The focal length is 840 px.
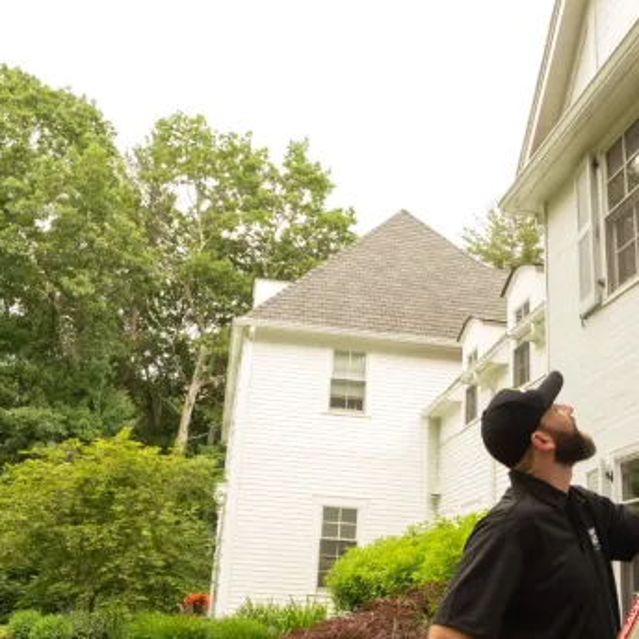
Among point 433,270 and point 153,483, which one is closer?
point 153,483

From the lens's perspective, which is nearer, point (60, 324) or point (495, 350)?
point (495, 350)

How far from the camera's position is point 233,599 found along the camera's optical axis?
15935mm

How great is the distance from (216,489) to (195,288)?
601 inches

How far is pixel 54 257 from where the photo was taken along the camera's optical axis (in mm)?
28241

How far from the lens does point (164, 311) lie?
33.3 meters

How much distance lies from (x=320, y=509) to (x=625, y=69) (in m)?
11.7

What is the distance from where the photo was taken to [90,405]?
93.0 ft

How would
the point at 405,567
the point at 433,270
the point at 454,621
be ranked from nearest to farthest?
the point at 454,621 < the point at 405,567 < the point at 433,270

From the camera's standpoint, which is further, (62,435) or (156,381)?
(156,381)

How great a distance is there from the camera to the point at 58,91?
31.6m

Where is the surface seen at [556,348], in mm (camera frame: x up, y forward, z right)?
(-288, 8248, 2374)

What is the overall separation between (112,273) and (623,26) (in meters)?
23.5

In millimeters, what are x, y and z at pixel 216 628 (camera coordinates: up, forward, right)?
(-4135, 11277, -1363)

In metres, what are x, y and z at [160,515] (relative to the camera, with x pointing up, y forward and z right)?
(-3.42, 14.80, -2.75)

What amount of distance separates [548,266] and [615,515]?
261 inches

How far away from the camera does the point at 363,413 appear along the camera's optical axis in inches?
685

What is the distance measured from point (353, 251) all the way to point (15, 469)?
921cm

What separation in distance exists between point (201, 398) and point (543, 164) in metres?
25.7

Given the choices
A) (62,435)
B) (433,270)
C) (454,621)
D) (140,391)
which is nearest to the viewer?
(454,621)

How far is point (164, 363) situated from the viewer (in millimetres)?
32995

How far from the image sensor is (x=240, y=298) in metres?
32.0

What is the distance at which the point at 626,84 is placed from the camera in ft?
22.5
